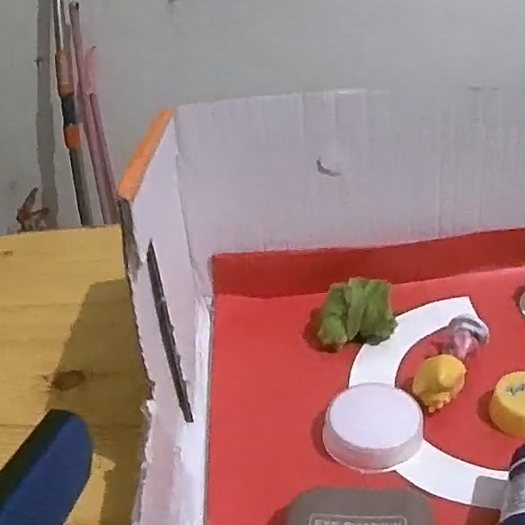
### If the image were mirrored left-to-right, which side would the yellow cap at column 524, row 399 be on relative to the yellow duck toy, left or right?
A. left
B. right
A. left

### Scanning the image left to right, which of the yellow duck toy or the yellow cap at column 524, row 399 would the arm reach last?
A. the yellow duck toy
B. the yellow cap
B. the yellow cap

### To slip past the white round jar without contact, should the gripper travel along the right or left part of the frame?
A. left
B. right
A. left

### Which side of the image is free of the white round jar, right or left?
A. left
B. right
A. left

